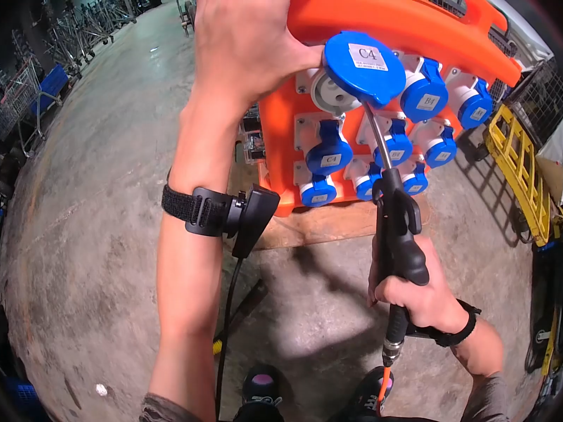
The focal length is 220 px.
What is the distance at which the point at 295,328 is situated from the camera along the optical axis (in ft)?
1.757

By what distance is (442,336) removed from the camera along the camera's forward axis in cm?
16.0

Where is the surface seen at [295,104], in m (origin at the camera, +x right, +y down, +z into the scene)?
(0.019, -0.140, 0.259)

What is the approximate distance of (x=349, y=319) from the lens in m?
0.543

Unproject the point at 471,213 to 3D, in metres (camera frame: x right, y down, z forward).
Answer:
(0.821, 0.006, 0.665)

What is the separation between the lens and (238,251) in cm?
20.5

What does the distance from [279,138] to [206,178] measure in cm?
18.7

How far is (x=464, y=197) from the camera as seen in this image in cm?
69.5

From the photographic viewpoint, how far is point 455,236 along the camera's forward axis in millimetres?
626

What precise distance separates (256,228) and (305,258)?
434 mm

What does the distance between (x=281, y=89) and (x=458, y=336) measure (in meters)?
0.355

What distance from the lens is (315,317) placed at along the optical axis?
54.7cm

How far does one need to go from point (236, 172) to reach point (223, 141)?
0.464 metres

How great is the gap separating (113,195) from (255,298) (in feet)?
2.435

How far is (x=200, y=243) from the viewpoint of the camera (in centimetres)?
16.8

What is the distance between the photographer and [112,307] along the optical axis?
21.10 inches

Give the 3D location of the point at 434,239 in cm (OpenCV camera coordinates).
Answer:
(52.9, 9.5, 60.6)
